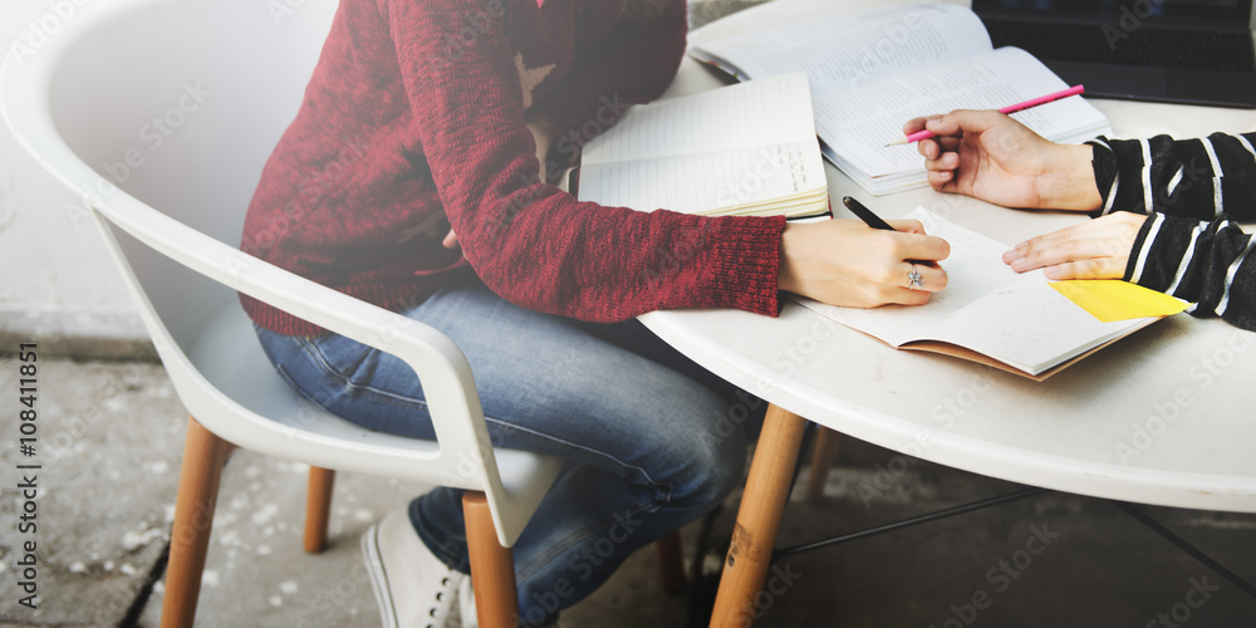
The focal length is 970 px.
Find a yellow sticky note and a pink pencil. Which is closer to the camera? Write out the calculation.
Yellow sticky note: at (1118, 299), depth: about 65.1 cm
Pink pencil: at (1006, 111), depth: about 84.5 cm
Depths: 65.1 < 84.5
Answer: yellow sticky note
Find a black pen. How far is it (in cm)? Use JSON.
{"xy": [876, 222], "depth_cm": 68.4}
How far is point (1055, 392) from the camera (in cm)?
59.7
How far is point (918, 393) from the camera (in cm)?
59.4
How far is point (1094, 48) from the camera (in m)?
0.974
